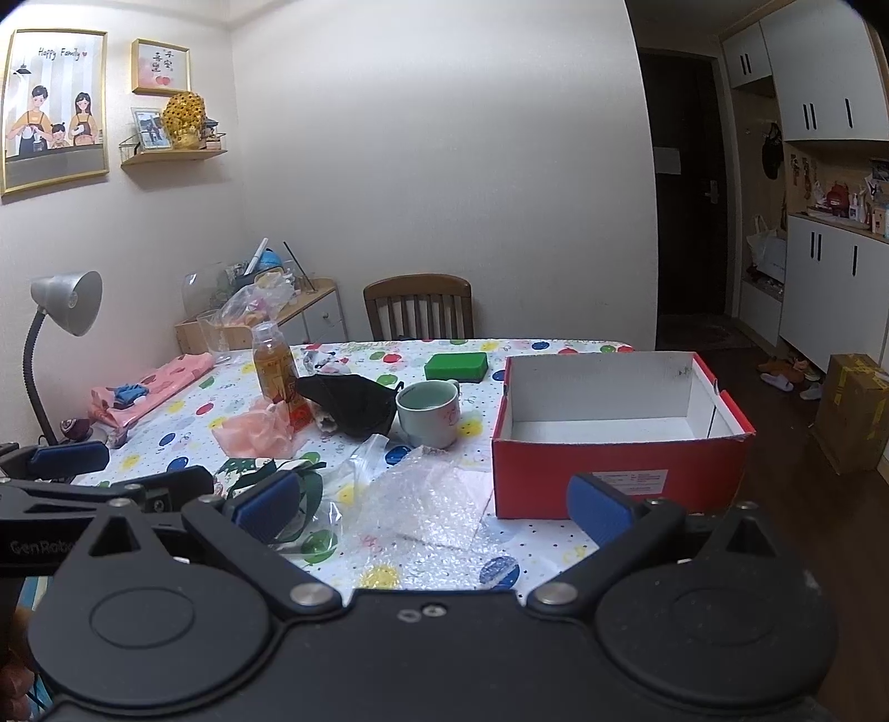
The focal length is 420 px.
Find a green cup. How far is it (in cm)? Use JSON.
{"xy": [428, 411], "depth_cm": 51.5}
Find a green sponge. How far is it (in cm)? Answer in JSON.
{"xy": [456, 365], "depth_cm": 72.4}
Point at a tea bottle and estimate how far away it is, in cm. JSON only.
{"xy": [275, 370], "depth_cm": 60.2}
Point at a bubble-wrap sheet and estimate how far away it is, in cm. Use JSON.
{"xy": [434, 500], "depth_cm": 46.0}
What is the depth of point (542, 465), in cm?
37.5
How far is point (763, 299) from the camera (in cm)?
207.8
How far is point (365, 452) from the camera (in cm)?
54.6
